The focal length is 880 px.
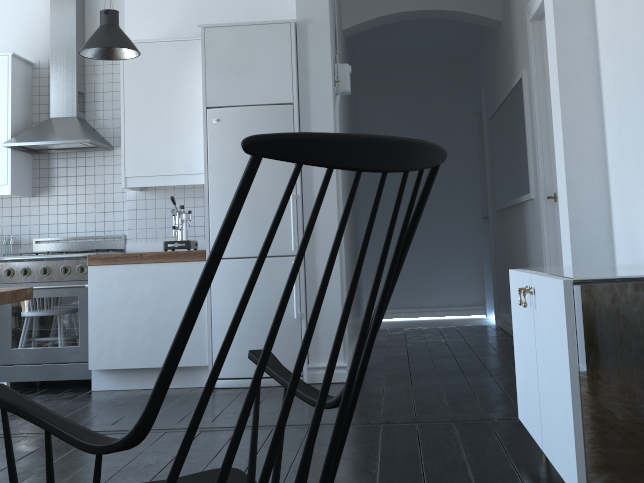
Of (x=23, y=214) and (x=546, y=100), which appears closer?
(x=546, y=100)

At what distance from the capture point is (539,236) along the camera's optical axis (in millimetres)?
6291

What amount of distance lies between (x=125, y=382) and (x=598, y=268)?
13.9ft

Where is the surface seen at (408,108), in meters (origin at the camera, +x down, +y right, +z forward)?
(-1.61, 1.05, 10.54)

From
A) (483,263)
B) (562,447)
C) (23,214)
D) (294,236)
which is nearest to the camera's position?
(562,447)

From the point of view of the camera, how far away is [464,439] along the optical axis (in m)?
3.95

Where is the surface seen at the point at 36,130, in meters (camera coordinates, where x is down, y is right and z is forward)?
(-0.80, -2.06, 6.36)

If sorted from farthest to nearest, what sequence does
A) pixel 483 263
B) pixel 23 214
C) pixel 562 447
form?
1. pixel 483 263
2. pixel 23 214
3. pixel 562 447

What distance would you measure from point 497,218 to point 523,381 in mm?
5360

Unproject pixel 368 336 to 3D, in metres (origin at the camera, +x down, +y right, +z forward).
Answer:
(0.15, 0.08, 1.46)

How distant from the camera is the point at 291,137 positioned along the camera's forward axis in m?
1.14

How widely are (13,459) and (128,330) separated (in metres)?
4.32

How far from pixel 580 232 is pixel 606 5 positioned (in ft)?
3.53

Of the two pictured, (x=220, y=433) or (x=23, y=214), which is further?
(x=23, y=214)

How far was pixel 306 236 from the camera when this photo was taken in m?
1.22

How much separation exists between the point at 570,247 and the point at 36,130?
3980 millimetres

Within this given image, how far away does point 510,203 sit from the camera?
296 inches

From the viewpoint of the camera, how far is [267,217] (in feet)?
18.8

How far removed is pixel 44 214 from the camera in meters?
6.73

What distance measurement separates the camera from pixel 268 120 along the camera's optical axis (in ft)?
18.8

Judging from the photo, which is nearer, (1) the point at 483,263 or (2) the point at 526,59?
(2) the point at 526,59

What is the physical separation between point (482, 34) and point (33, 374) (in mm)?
5588

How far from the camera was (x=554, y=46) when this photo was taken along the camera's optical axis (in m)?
4.25
